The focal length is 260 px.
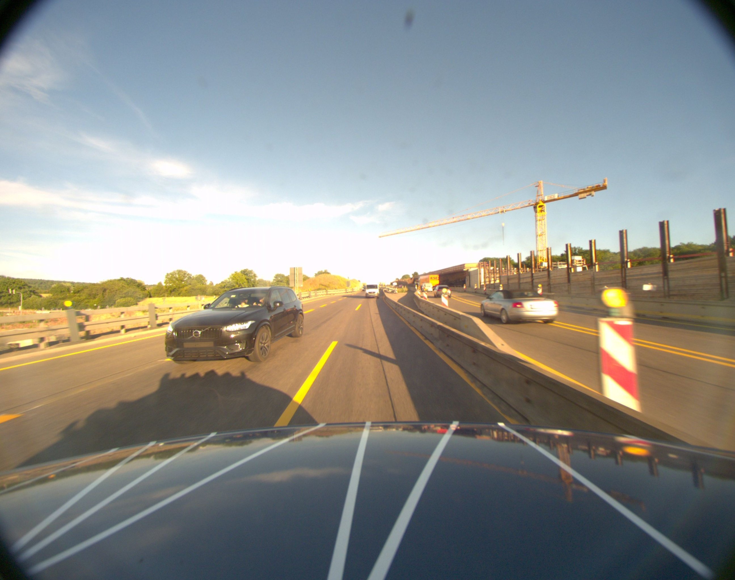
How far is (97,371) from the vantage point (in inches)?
237

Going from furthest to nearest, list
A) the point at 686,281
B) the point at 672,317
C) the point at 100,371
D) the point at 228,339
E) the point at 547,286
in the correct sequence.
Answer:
the point at 547,286 > the point at 686,281 > the point at 672,317 > the point at 100,371 > the point at 228,339

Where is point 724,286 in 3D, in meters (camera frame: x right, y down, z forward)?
(22.44, -0.43, 16.31)

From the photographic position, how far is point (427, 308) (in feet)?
48.1

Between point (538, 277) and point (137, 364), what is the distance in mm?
39615

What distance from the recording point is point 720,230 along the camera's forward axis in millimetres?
16467

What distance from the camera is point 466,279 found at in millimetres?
60290

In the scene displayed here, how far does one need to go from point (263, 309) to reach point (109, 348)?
6.01m

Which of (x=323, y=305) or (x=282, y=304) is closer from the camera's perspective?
(x=282, y=304)

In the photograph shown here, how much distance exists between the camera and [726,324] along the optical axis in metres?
8.41

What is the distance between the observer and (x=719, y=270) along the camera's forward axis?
54.4 ft

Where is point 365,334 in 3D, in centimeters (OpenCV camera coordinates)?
(-14, 154, 965)

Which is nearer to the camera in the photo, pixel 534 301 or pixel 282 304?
pixel 282 304

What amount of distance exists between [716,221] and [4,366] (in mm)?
33921

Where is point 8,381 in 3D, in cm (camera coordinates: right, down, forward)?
(-769, 189, 550)

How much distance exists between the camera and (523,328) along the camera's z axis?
8.70m

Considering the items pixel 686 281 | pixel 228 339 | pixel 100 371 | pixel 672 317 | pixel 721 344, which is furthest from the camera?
pixel 686 281

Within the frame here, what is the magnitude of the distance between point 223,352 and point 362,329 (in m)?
6.31

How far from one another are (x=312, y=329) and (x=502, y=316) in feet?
26.0

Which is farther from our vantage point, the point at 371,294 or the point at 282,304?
the point at 371,294

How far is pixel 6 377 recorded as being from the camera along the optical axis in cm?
581

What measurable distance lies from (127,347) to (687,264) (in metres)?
32.2

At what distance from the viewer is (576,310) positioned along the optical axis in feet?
25.7
